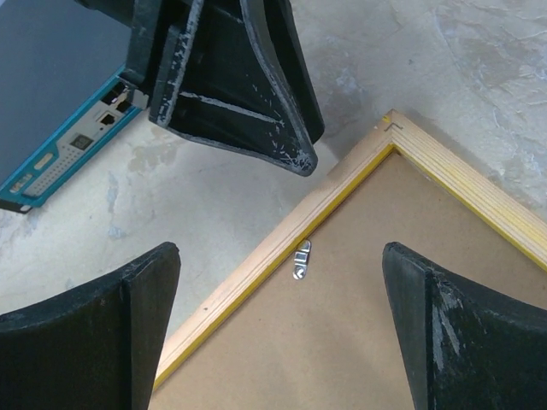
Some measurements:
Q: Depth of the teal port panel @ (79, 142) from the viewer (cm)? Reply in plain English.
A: It's roughly 35.7 cm from the lens.
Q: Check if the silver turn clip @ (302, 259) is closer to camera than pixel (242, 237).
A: Yes.
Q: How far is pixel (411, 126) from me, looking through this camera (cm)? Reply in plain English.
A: Its depth is about 19.9 cm.
